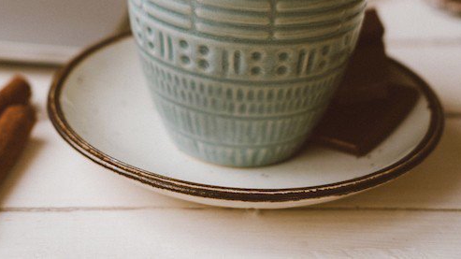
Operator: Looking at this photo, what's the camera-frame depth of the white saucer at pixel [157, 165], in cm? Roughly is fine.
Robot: 40 cm
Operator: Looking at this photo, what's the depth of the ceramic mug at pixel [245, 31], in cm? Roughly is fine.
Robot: 37 cm
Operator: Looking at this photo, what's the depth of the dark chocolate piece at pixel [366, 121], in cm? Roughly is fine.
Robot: 41 cm
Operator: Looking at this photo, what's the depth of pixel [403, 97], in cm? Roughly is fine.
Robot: 42 cm
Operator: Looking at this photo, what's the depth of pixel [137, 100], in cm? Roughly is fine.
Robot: 44 cm
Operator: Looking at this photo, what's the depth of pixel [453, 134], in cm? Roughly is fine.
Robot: 43 cm
